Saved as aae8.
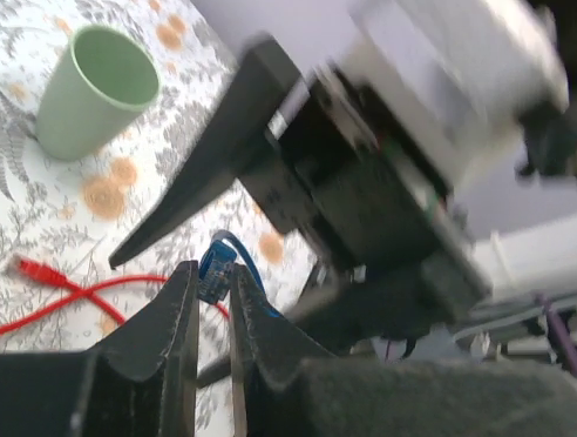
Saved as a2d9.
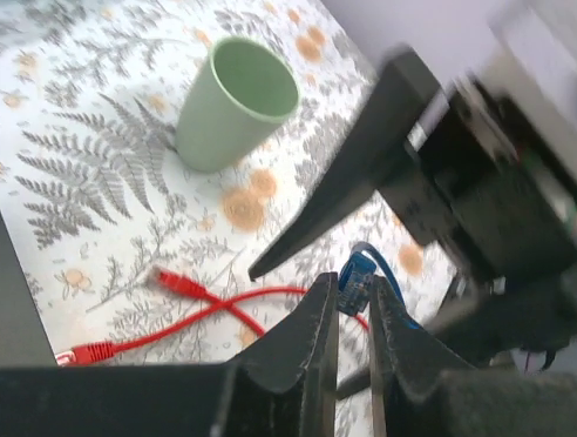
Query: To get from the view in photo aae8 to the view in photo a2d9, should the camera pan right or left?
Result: Left
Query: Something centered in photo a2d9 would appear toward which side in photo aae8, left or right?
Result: Left
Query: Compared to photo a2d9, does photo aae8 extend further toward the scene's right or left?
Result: Right
